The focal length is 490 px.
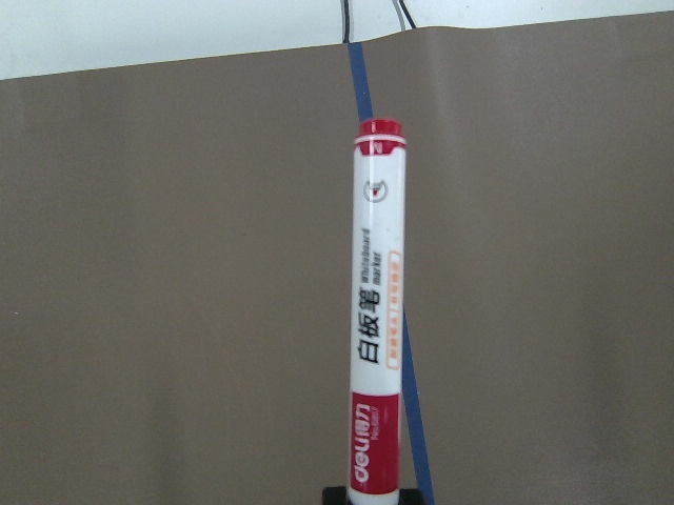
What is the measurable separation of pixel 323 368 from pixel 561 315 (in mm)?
164

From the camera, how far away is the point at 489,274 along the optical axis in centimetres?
32.6

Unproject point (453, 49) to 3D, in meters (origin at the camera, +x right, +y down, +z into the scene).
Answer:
(0.078, -0.137, 0.328)

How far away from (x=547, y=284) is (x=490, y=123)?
0.115 meters

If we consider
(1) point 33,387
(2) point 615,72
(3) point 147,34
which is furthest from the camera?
(3) point 147,34

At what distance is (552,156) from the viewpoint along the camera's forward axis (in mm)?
333

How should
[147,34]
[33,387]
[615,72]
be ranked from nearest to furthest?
[33,387], [615,72], [147,34]

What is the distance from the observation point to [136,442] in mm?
317

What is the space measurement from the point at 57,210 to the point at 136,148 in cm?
6.6

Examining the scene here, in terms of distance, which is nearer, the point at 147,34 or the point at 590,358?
the point at 590,358

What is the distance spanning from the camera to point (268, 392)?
12.75 inches

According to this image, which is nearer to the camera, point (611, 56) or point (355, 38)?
point (611, 56)

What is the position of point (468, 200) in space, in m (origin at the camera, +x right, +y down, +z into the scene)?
(0.088, -0.036, 0.328)

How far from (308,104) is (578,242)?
20.7 centimetres

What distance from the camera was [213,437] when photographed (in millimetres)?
320

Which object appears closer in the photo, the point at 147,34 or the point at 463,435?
the point at 463,435

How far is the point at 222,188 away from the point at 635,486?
0.341 meters

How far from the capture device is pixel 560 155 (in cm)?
33.4

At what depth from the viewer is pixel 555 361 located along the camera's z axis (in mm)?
326

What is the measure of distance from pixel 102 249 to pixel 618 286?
34.7 centimetres

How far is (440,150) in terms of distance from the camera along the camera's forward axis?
12.89 inches

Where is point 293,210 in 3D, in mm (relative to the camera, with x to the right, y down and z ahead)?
(-30, -30, 332)

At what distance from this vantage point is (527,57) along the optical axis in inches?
13.16
